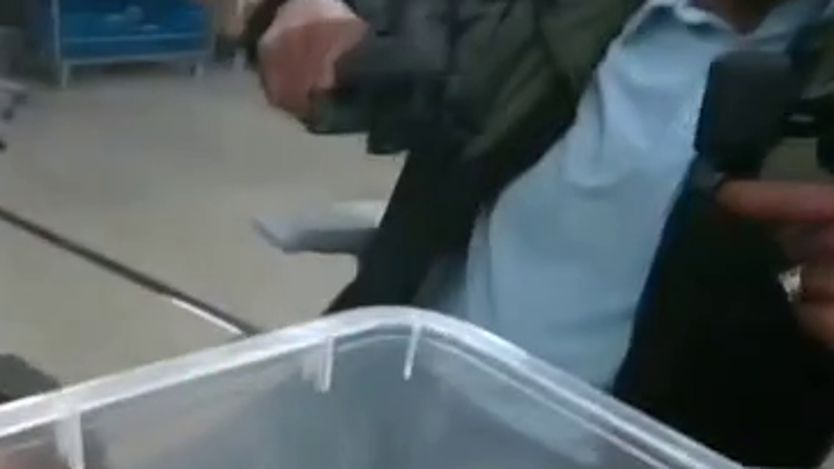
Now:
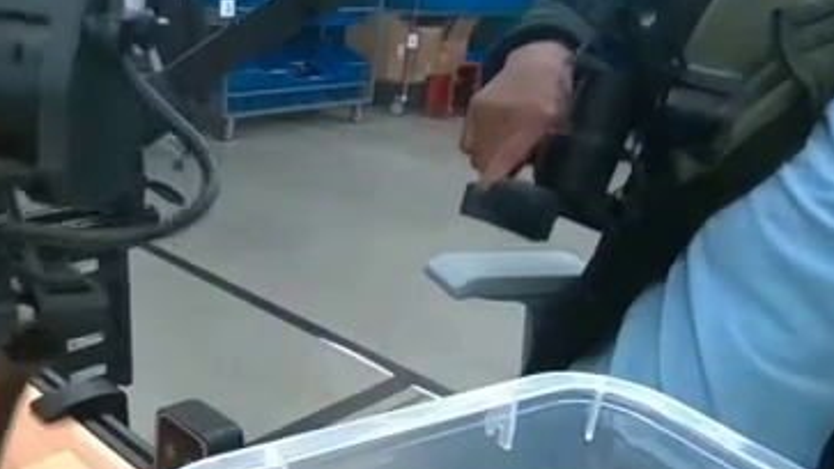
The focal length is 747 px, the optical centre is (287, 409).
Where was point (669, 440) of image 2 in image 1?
[487, 375]
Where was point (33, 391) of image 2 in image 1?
out of view
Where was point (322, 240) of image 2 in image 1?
[164, 196]
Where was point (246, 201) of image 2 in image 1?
[83, 154]
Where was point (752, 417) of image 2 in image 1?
[566, 358]
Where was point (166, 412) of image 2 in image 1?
out of view
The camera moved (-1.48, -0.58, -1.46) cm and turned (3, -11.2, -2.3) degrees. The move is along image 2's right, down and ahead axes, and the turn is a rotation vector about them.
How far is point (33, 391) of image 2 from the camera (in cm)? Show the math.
Same point in image 1: out of view, so can't triangulate
Depth ≈ 52.0 cm
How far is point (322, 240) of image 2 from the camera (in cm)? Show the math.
Same point in image 1: (164, 196)
Lens distortion: small
Without the rotation = (164, 196) rotated by (-3, 11.2, 2.3) degrees = (319, 238)
Disparity in x = 319 - 322 = -3 px, too small to triangulate
Depth ≈ 343.6 cm
